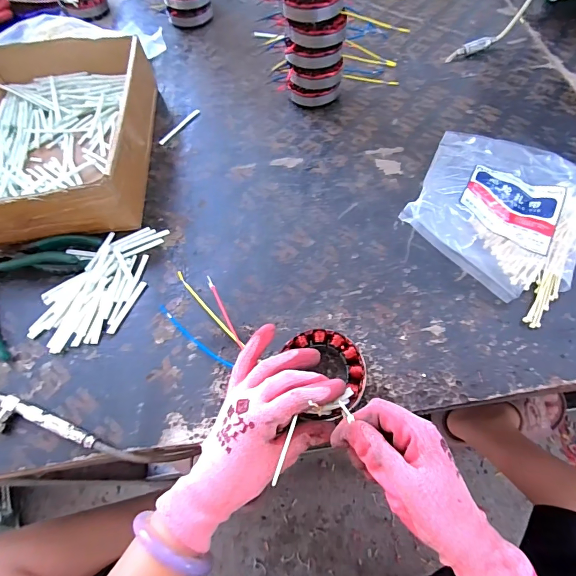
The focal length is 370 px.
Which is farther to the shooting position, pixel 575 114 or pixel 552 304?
pixel 575 114

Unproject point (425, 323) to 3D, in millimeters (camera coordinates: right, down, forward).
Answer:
(153, 38, 399)

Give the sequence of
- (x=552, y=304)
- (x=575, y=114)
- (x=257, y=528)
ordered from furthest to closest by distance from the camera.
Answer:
(x=257, y=528) → (x=575, y=114) → (x=552, y=304)

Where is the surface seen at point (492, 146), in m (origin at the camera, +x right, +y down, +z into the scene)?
(0.295, -0.205, 0.495)

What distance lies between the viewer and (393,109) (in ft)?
1.858

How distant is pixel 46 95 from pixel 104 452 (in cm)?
54.7

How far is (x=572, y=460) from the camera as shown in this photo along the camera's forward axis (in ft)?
2.578

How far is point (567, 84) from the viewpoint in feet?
1.790

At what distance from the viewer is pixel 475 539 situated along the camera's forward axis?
0.817 feet

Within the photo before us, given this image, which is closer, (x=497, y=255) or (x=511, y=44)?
(x=497, y=255)

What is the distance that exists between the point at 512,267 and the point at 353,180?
233 millimetres

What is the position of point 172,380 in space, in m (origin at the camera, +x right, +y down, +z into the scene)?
(-0.116, 0.093, 0.404)

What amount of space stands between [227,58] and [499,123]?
492 mm

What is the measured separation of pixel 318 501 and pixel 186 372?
587 millimetres

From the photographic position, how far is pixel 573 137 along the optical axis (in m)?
0.496

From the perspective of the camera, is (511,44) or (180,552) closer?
(180,552)

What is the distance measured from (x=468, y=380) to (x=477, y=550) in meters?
0.154

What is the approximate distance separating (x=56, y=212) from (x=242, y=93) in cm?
35.3

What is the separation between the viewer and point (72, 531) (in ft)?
1.545

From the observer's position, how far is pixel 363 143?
536 millimetres

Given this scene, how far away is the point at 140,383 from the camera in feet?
1.329

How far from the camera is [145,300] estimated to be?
44.9 centimetres

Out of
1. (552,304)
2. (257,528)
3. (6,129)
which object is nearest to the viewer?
(552,304)
